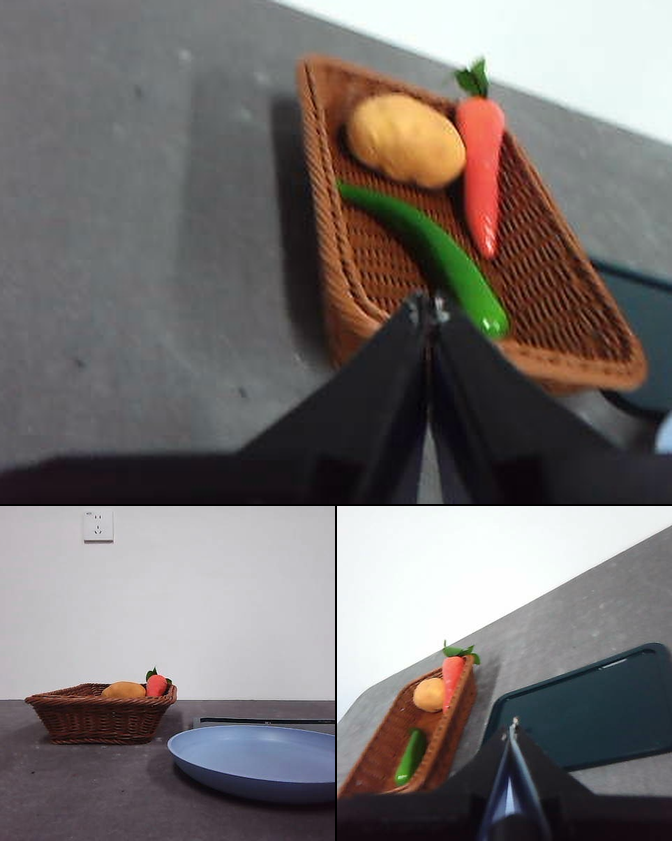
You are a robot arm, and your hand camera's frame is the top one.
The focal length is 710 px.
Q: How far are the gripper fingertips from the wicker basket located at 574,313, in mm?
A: 339 mm
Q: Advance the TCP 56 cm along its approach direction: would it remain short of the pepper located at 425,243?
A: no
